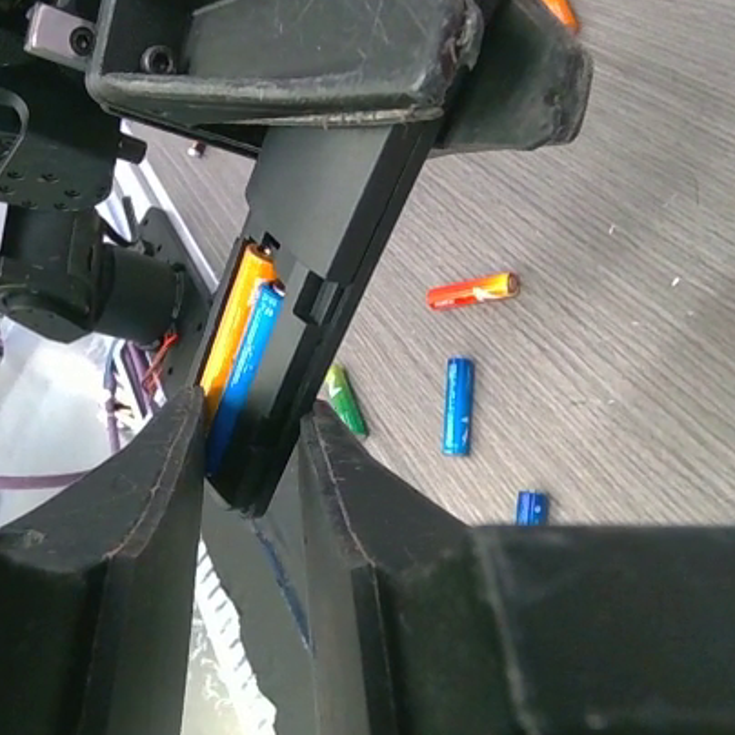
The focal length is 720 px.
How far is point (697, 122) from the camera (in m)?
0.265
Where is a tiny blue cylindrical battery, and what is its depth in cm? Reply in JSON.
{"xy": [457, 404], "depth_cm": 30.7}
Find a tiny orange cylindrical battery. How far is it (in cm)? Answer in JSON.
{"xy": [499, 286], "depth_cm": 30.4}
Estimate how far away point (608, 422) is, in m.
0.264
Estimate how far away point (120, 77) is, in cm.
13.6
